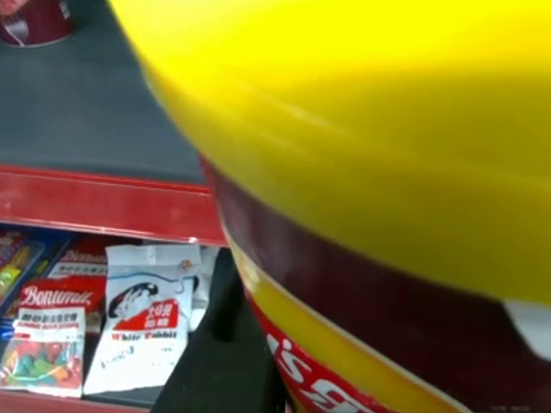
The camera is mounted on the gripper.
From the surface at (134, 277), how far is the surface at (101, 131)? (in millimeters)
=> 402 mm
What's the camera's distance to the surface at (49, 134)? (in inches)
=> 14.0 in
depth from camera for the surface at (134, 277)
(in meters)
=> 0.714 m
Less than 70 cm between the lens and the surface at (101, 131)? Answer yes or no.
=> yes
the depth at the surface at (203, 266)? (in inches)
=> 29.0 in
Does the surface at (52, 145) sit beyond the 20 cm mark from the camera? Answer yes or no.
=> yes
